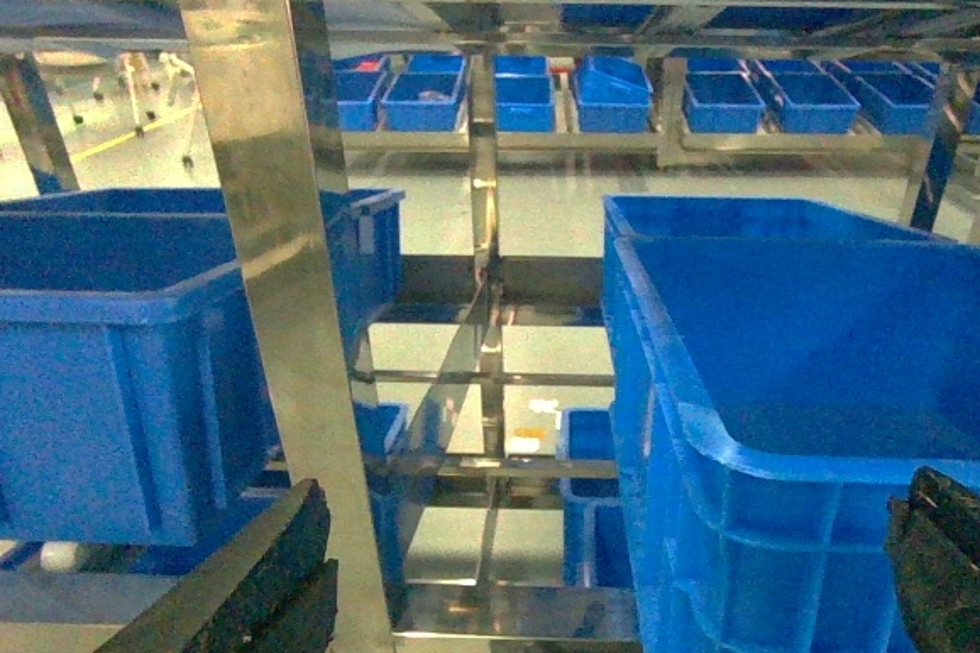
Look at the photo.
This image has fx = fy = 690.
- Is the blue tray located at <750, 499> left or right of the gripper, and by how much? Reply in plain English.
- The lateral move that lines the hand up with the blue tray located at <750, 499> is 5.5 centimeters right.
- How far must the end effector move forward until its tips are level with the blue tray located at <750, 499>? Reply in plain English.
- To be level with the blue tray located at <750, 499>, the gripper must still advance 9.4 centimeters.
